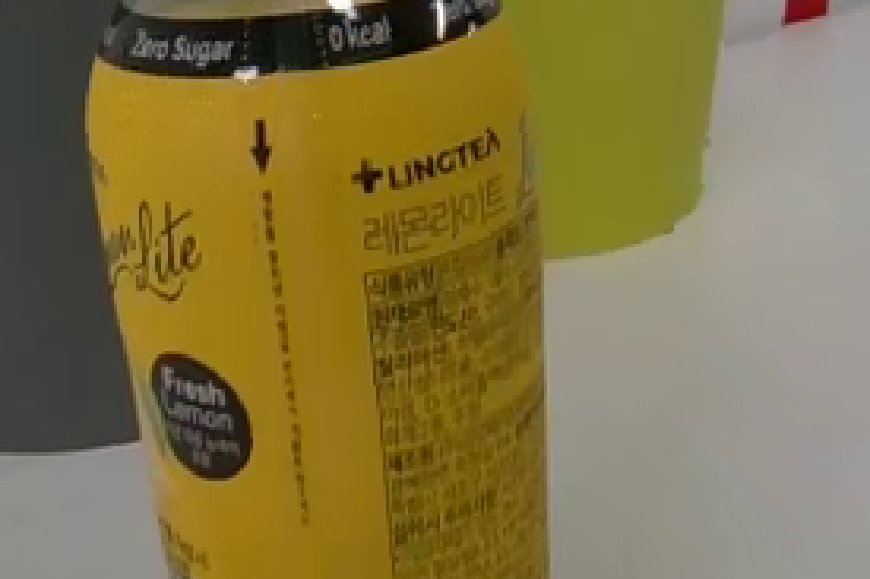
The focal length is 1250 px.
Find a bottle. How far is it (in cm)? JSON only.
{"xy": [314, 178], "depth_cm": 14.8}
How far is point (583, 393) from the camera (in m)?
0.393
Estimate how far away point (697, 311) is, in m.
0.438
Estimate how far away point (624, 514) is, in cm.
33.4
